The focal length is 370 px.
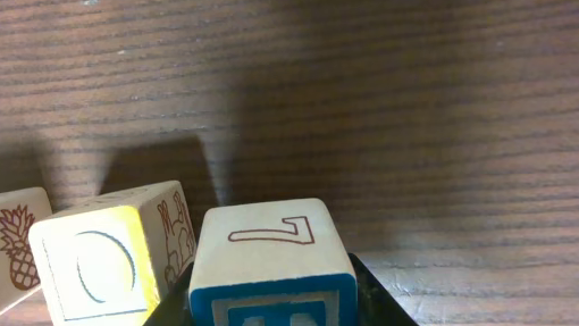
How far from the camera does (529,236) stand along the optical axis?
0.358ft

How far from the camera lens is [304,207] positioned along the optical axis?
3.73 inches

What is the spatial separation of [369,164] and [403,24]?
0.04 metres

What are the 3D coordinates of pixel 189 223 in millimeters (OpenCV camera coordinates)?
(-31, 18, 111)

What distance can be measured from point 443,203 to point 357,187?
25 millimetres

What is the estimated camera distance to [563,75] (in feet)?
0.34

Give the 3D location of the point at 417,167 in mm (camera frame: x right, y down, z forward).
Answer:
(36, 1, 108)

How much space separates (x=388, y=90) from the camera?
0.346ft

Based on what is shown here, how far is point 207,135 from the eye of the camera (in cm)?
11.0

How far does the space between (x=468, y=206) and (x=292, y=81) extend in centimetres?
6.2

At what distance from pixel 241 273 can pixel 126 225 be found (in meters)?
0.03

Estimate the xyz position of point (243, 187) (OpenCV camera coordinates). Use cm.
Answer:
(-1.4, 0.8, 11.1)

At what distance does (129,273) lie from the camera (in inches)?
3.30

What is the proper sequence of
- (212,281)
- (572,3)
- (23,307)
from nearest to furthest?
1. (212,281)
2. (572,3)
3. (23,307)

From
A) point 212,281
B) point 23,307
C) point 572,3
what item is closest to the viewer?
point 212,281

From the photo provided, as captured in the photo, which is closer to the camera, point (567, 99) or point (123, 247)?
point (123, 247)

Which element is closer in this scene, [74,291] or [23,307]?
[74,291]

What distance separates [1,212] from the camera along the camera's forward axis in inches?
3.76

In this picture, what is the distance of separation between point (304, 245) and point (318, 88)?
4.8cm

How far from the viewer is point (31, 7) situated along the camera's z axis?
10.7cm

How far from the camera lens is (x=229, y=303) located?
6.9 centimetres

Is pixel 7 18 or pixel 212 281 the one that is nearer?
pixel 212 281
